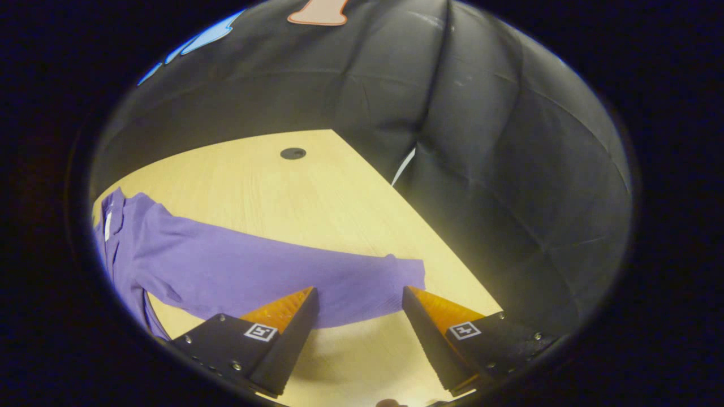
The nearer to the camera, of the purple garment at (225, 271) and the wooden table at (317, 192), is the purple garment.
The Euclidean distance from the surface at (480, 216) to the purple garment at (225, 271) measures 54.9 cm.
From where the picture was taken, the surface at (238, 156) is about 30.1 cm away.
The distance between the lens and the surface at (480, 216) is 42.6 cm.
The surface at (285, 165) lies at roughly 29.9 cm from the camera.
